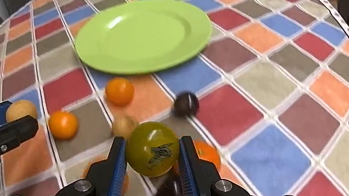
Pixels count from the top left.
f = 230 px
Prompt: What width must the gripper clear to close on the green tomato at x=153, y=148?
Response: 2.8 cm

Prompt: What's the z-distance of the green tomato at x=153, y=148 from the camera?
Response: 10.7 cm

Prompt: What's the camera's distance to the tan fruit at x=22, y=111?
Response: 15.6 cm

